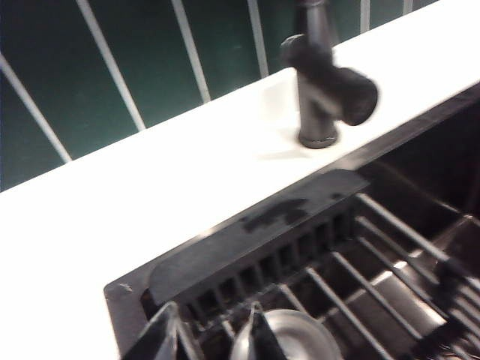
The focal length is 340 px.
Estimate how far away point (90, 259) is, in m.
0.317
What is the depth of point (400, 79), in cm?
45.6
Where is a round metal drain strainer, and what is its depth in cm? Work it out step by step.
Pixel: (292, 337)
Opposite edges: (239, 334), (330, 334)
Apparent size = 330 − 239 = 91 px
True size ≈ 7.5 cm
Depth = focal length × true size / apparent size = 340 × 7.5 / 91 = 28.0 cm
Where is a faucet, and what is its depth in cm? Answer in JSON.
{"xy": [318, 82], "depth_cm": 28.2}
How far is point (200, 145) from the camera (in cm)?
38.9
